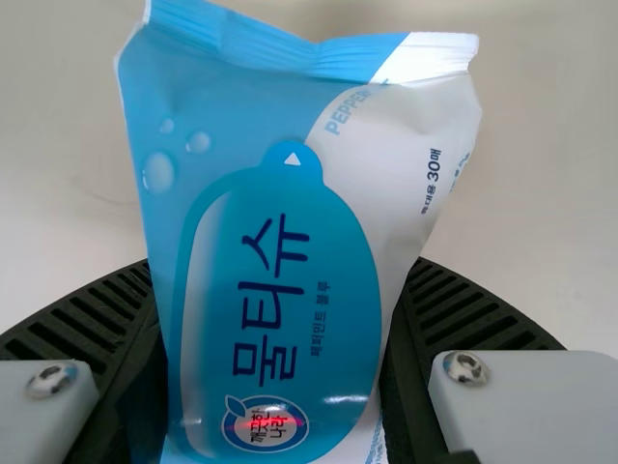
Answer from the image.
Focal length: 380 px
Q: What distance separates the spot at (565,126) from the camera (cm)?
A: 15 cm
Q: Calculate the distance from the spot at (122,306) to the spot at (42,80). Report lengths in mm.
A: 119 mm
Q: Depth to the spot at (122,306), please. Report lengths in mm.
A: 90 mm
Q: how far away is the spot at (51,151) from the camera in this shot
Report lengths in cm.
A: 15 cm
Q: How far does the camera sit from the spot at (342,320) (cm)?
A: 8 cm
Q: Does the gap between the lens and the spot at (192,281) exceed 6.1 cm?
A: Yep
